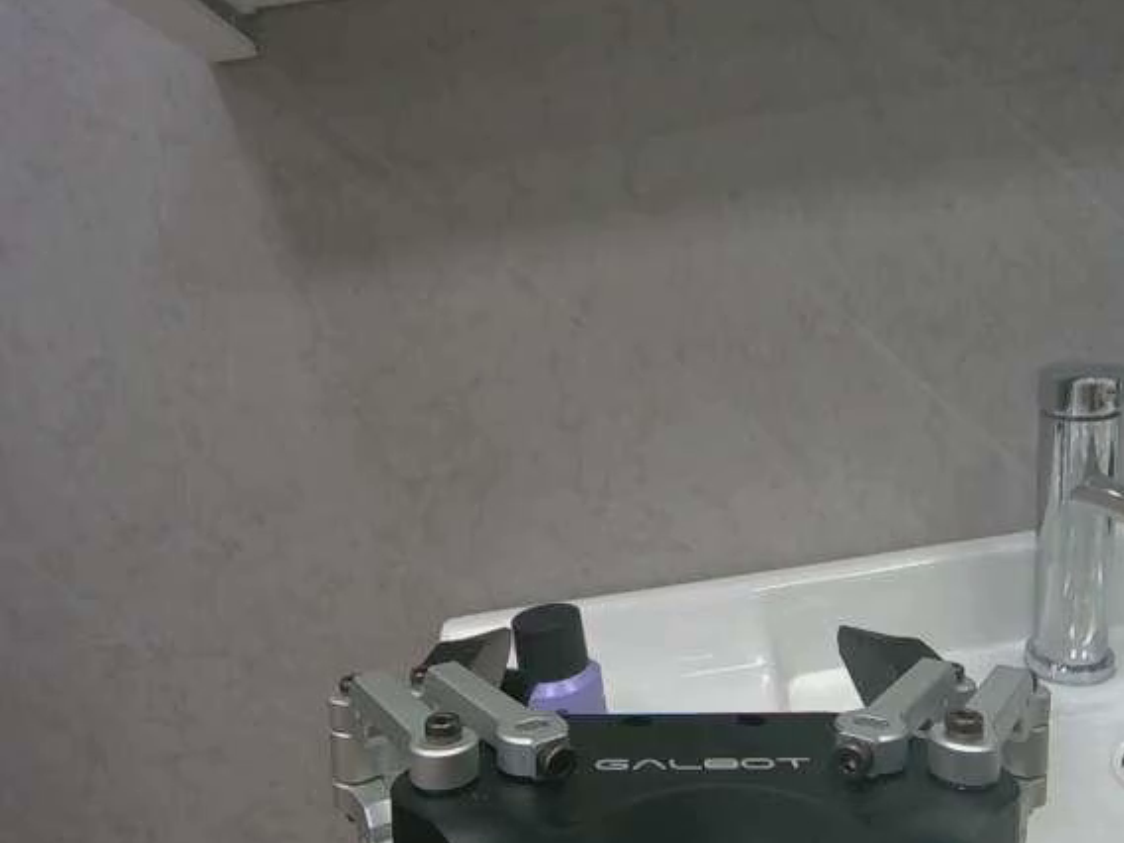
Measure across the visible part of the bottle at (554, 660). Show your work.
Physical span: about 3.3 cm
Edge pixels: (519, 667), (589, 655)
Apparent span = sqrt((589 - 519)^2 + (667 - 655)^2) = 71 px
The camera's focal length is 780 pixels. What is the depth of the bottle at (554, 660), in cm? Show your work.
Depth = focal length * physical span / apparent span = 780 * 3.3 / 71 = 36.3 cm
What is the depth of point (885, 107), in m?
0.477
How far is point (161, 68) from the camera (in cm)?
46.0
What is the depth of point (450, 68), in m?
0.465
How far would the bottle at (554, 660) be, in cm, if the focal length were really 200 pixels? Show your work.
Depth = focal length * physical span / apparent span = 200 * 3.3 / 71 = 9.3 cm
